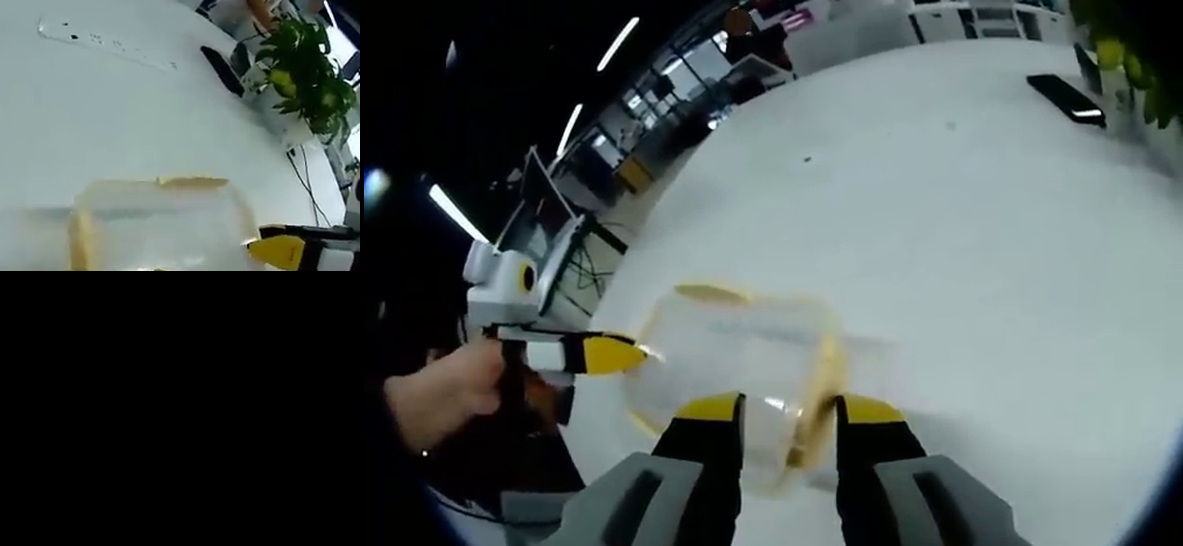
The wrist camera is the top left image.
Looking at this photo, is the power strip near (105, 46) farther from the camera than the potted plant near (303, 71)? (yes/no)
No
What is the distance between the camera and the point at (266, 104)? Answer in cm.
I'd say 67.9 centimeters.
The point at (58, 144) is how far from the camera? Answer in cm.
Its depth is about 20.5 centimeters.
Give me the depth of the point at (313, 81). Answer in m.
Approximately 0.567 meters.
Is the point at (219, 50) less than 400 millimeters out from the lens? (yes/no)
No
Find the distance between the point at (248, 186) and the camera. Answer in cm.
That's 41.3 centimeters.
